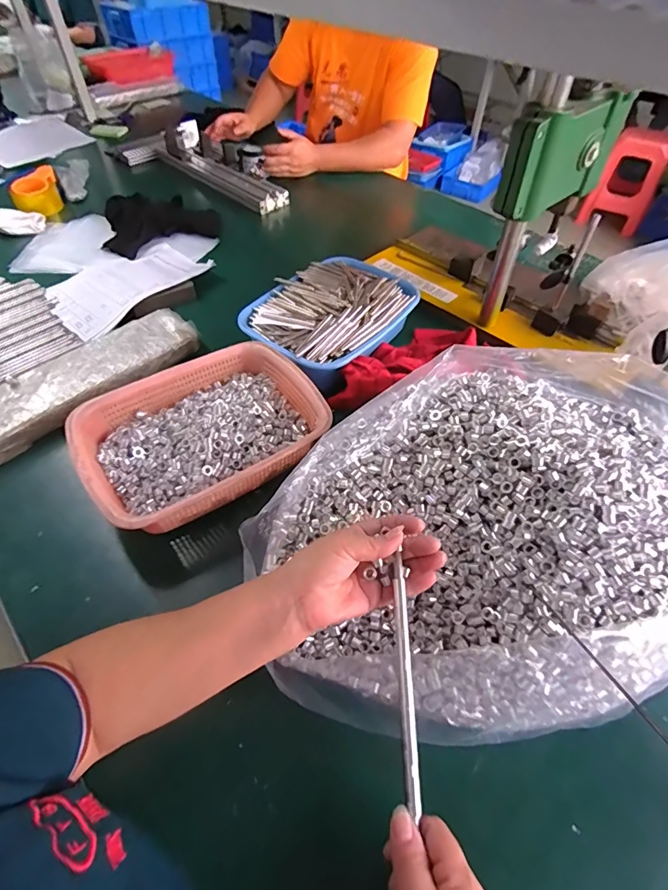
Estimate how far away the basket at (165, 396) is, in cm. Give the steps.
Opposite edges: (83, 485), (313, 384)
Actual size ≈ 32.9 cm
Size in the image = √((313 − 83)² + (485 − 384)²) = 251 px
Focal length ≈ 430 px
Distance from the camera = focal length × actual size / size in the image = 430 × 32.9 / 251 = 56.4 cm
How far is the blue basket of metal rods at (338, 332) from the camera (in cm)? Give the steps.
Opposite edges: (237, 323), (418, 294)
Actual size ≈ 30.8 cm
Size in the image = √((418 − 237)² + (323 − 294)²) = 183 px
Distance from the camera = focal length × actual size / size in the image = 430 × 30.8 / 183 = 72.4 cm
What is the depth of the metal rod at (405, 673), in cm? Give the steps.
Opposite edges: (396, 552), (414, 823)
Actual size ≈ 22.7 cm
Size in the image = √((414 − 396)² + (823 − 552)²) = 272 px
Distance from the camera = focal length × actual size / size in the image = 430 × 22.7 / 272 = 35.9 cm
